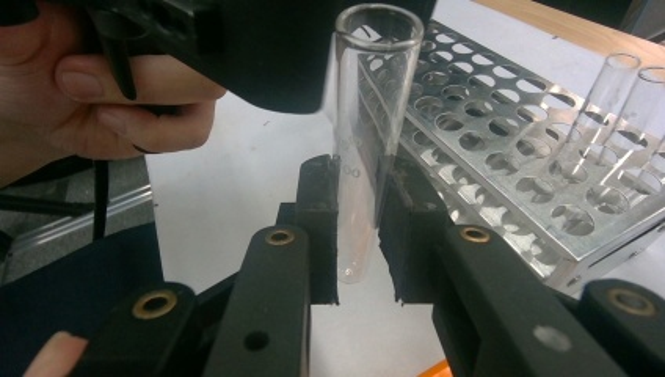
(1) How far is pixel (593, 69) from where the picture was taken? No need to be exact.
Solution: approx. 363 millimetres
(2) From this vantage point, how far off is pixel (25, 358)? No need to be exact.
Solution: approx. 264 millimetres
(3) How far does the camera sit from pixel (446, 22)? No need to be exact.
Solution: approx. 474 millimetres
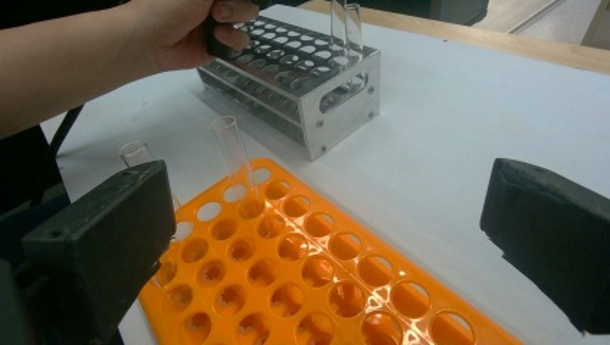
(4) How far is pixel (161, 155) from where the picture was taken? No need to be exact.
Solution: approx. 355 millimetres
(5) From this vantage point, how far off is pixel (589, 15)? No need to be exact.
Solution: approx. 1827 millimetres
(6) How far does the camera sit from pixel (341, 255)? No need to be exact.
Solution: approx. 184 millimetres
